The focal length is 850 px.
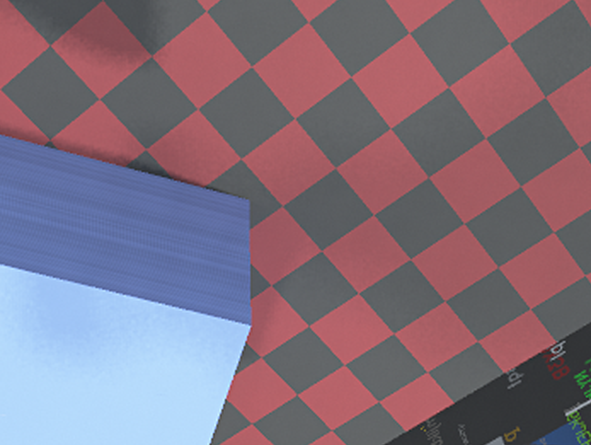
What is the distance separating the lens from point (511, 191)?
258mm

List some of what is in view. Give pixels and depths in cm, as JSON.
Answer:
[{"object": "block", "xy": [5, 297], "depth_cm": 18.7}]

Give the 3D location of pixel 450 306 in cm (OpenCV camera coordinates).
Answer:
(4.9, 2.7, 27.5)

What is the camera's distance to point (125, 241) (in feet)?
0.688

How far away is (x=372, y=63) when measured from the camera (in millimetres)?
237

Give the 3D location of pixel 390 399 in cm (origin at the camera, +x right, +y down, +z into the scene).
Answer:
(3.2, 6.0, 29.1)

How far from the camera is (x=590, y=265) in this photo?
0.888ft

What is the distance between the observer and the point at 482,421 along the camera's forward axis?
2.279ft

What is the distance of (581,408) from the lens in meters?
0.642

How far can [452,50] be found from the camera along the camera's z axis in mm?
237

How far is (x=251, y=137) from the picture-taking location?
245mm
